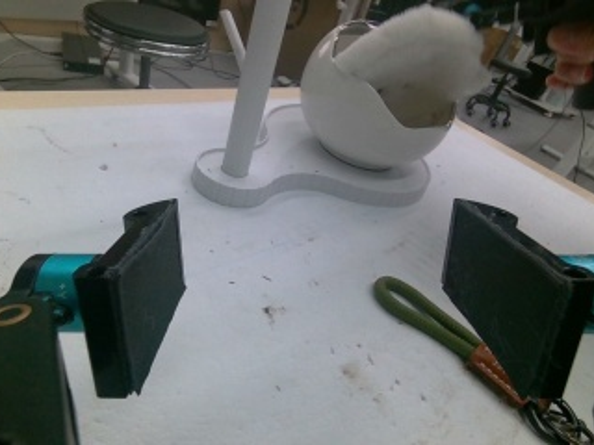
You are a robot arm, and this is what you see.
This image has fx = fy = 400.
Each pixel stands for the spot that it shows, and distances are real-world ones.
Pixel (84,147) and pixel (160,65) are 212.9 centimetres apart.
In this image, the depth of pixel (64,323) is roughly 7.3 centimetres.
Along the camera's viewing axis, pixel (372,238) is 30.1 centimetres out.
